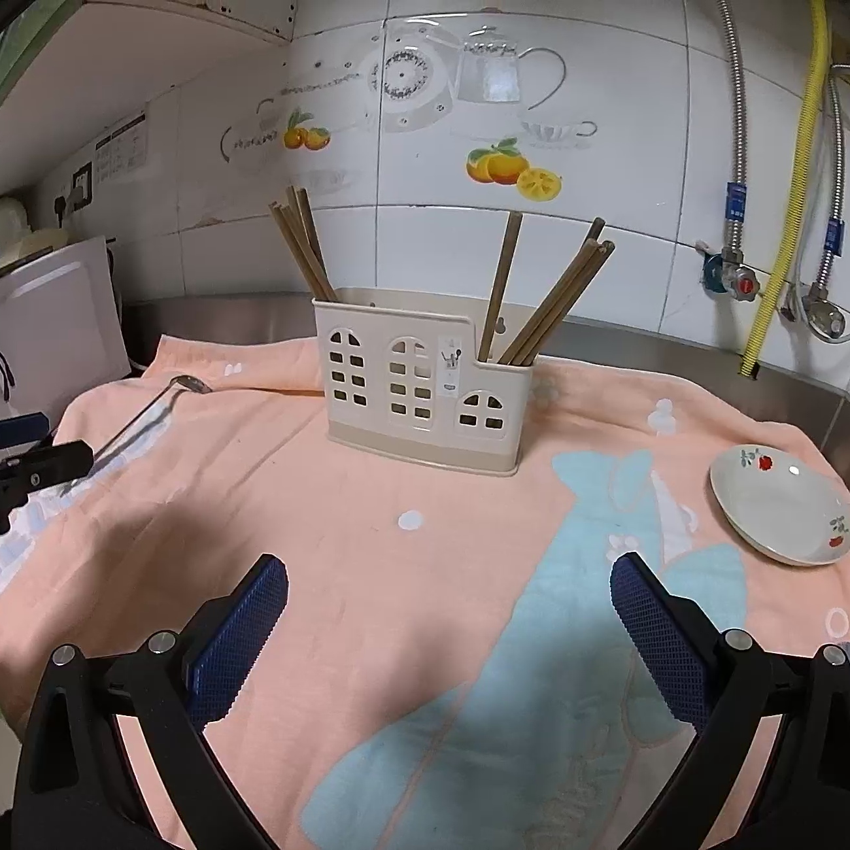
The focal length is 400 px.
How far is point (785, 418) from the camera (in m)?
0.372
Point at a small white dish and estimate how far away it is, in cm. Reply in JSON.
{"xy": [786, 509], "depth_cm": 30.5}
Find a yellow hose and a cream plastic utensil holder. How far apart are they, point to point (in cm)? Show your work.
Yellow hose: at (775, 284), depth ≈ 30.7 cm
Cream plastic utensil holder: at (408, 391), depth ≈ 33.4 cm
Difference in the image plane ≈ 41.7 cm
Depth difference = 33.4 - 30.7 = 2.7 cm
Distance = √(difference in the image plane² + depth difference²) = √(41.7² + 2.7²) = 41.8 cm
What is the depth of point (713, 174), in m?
0.280
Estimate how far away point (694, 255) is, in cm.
33.8
